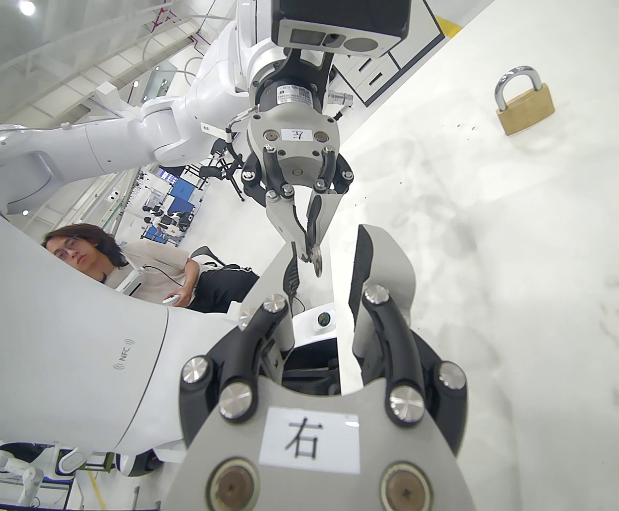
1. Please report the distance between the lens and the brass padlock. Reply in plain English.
About 7.9 inches.
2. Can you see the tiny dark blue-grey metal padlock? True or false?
False.
